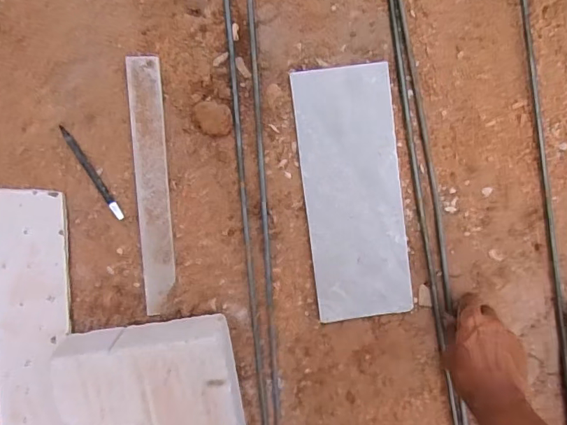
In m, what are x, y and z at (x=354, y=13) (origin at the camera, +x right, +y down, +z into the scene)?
(0.084, -0.238, 0.584)

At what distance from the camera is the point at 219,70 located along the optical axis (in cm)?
58.5

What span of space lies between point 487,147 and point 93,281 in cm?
51.4

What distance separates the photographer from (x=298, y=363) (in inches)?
24.65

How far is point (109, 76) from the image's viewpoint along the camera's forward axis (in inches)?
23.00

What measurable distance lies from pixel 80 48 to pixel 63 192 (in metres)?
0.173

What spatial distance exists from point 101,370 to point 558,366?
1.838ft

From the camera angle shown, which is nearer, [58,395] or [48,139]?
[58,395]

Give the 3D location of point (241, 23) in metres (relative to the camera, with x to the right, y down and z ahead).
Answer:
(-0.050, -0.227, 0.587)

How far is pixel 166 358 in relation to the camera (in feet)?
1.763

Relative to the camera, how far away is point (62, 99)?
58.6 centimetres

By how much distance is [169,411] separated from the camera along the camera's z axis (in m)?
0.548

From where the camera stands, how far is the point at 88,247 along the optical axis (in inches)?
23.92

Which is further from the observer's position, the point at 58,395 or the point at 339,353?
the point at 339,353

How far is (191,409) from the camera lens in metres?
0.547

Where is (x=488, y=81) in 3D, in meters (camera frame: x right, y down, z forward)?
(0.248, -0.159, 0.592)

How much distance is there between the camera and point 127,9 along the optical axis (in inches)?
22.77

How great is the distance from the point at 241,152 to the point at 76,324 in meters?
0.302

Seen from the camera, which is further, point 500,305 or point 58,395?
point 500,305

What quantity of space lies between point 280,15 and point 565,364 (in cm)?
56.1

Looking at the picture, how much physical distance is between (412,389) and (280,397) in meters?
0.170
